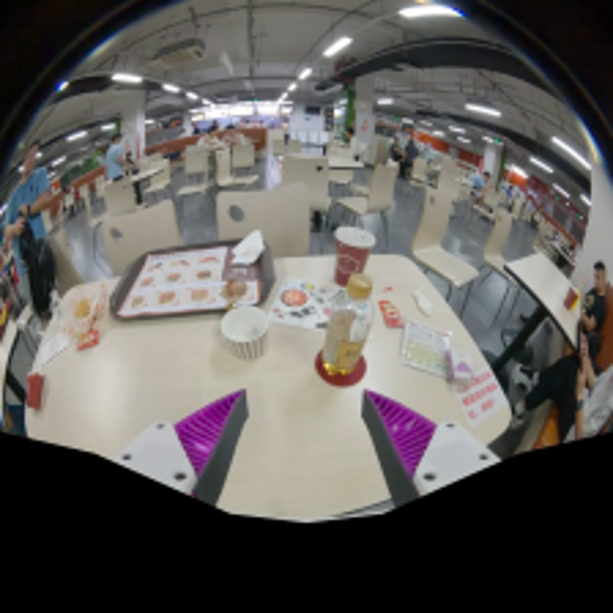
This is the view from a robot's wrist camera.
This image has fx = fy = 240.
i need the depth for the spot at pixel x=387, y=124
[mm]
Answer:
5313 millimetres
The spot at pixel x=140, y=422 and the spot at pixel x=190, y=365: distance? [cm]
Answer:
14.4 centimetres
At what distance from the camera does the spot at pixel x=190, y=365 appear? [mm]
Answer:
375 millimetres
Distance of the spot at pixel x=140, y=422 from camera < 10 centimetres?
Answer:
No
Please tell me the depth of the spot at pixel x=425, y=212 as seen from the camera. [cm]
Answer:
123.7 centimetres
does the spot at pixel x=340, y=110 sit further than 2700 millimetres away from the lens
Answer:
Yes
